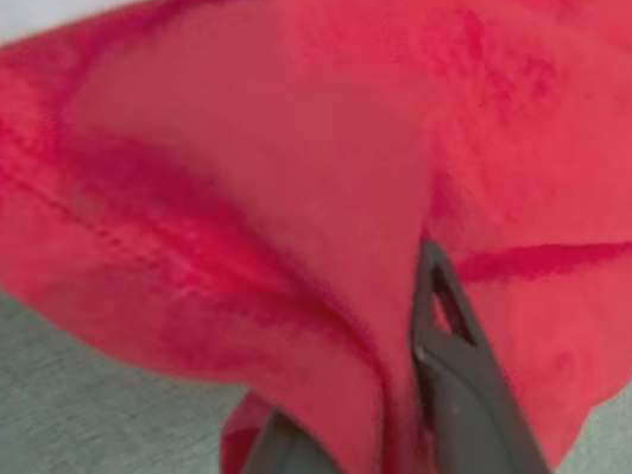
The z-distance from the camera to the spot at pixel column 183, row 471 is 0.159 m.
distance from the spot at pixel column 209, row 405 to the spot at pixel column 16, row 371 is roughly 0.044 m
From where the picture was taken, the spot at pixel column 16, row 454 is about 0.144 m away.
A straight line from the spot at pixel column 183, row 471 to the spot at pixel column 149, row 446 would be 0.012 m long.
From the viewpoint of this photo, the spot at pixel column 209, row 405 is 0.154 m away.
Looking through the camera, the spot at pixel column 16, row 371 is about 0.138 m away.
